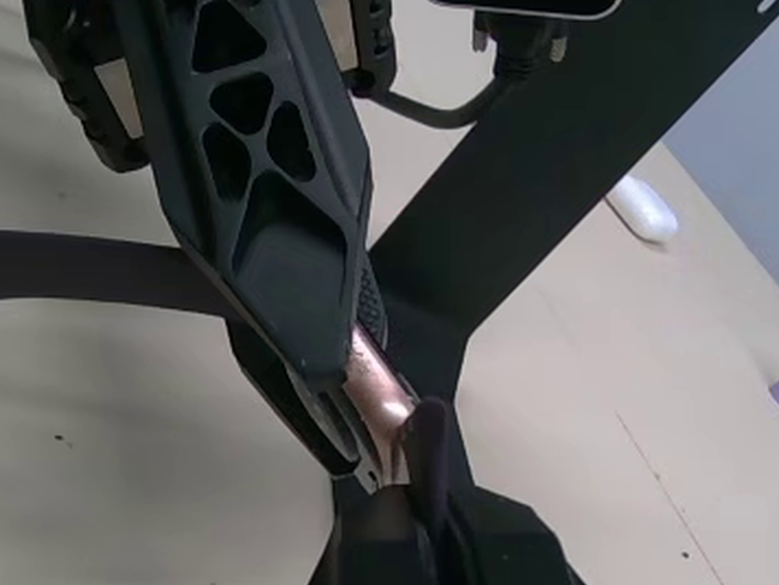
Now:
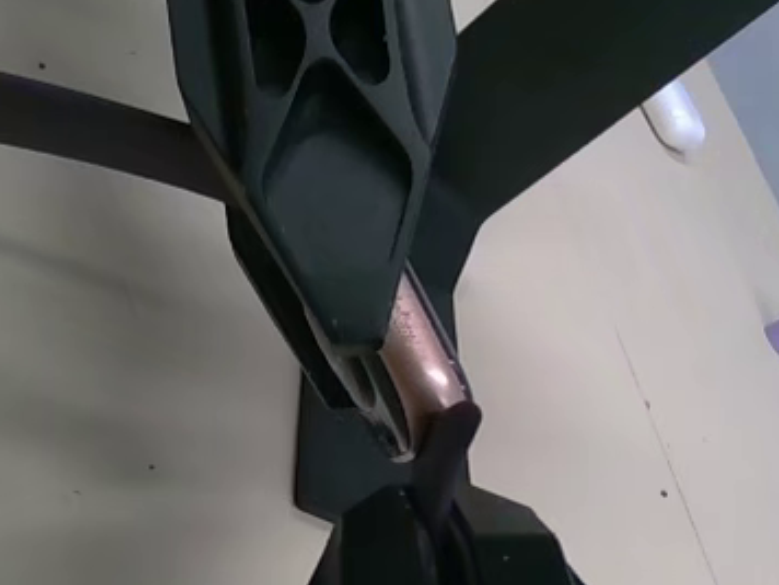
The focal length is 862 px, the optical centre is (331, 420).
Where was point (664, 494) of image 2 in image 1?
[685, 555]
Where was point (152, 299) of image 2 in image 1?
[196, 447]
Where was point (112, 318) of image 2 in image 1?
[166, 467]
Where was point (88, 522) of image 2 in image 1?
out of view
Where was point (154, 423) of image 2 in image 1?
[210, 548]
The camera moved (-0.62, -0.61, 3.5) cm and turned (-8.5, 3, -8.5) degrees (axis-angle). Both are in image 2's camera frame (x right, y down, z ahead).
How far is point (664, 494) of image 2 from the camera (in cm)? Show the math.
Same point in image 1: (685, 555)
Lens distortion: small
Corrected for the turn = (685, 555) rotated by (8.5, -3, 8.5) degrees = (615, 471)
Disparity in x = 615 - 664 = -49 px
Pixels from centre = 615 - 331 = 284 px
Depth = (focal length * move right - pixels from centre * move ahead) / disparity = (862 * (-0.62) - 284 * 3.5) / (-49) = (-534.44 - 994) / (-49) = -1528.44 / (-49) = 31.2 cm
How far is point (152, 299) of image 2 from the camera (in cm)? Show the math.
Same point in image 1: (196, 447)
Lens distortion: small
Corrected for the turn = (196, 447) rotated by (8.5, -3, 8.5) degrees = (155, 295)
Disparity in y = 295 - 299 = -4 px, too small to triangulate
Depth by eye ~ 18.7 cm
